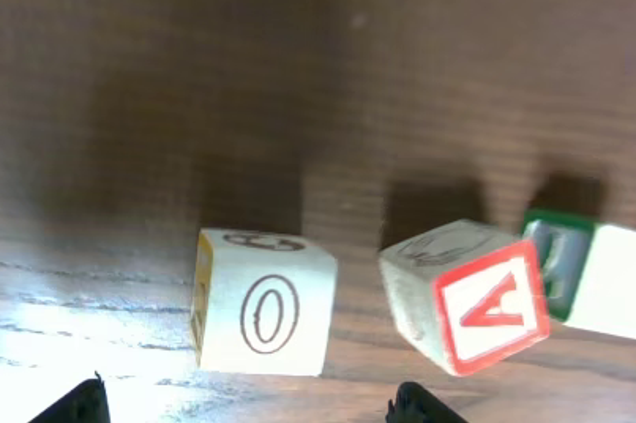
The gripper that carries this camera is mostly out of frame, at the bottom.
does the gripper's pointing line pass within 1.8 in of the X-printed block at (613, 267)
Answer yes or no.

no

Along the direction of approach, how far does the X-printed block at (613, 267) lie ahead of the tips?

roughly 2.0 in

